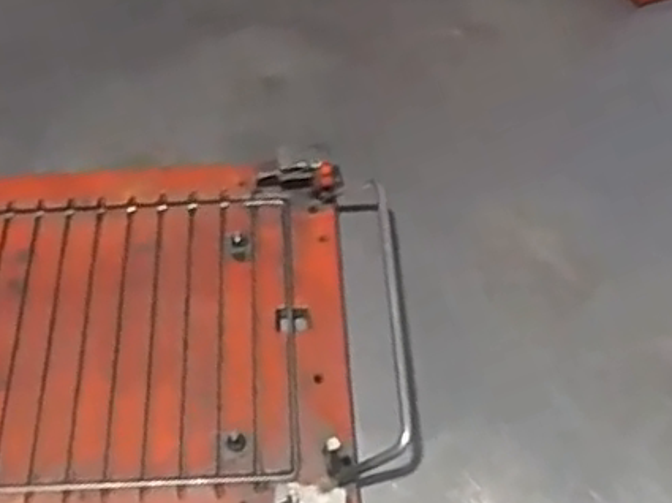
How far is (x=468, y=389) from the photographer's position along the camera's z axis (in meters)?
0.53

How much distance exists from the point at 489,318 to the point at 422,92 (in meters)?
0.19

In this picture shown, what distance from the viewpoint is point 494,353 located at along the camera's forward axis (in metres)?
0.55

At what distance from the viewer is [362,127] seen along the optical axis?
646 mm

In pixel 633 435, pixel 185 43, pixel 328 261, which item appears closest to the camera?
pixel 633 435

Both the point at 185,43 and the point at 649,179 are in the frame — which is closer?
the point at 649,179

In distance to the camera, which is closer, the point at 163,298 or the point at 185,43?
the point at 163,298

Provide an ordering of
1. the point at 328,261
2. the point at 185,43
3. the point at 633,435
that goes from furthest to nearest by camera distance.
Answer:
the point at 185,43, the point at 328,261, the point at 633,435

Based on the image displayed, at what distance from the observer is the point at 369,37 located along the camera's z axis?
707 millimetres

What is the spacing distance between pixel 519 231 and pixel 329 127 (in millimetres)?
150

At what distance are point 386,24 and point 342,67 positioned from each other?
62mm

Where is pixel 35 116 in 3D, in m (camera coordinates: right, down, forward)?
(-0.227, -0.102, 0.675)

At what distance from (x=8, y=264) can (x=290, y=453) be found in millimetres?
217

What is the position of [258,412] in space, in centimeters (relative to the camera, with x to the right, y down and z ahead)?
(-4.3, 8.8, 51.6)

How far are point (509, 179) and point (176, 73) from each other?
26.5 centimetres

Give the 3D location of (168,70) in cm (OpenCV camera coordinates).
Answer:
(-13.1, -14.1, 70.0)

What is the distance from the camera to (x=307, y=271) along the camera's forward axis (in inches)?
22.23

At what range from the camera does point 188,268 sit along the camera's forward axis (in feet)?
1.87

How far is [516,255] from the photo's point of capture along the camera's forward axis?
58.8cm

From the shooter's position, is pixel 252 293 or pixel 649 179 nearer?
pixel 252 293

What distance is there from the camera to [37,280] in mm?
564

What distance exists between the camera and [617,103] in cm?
66.8

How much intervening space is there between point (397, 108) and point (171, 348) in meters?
0.24
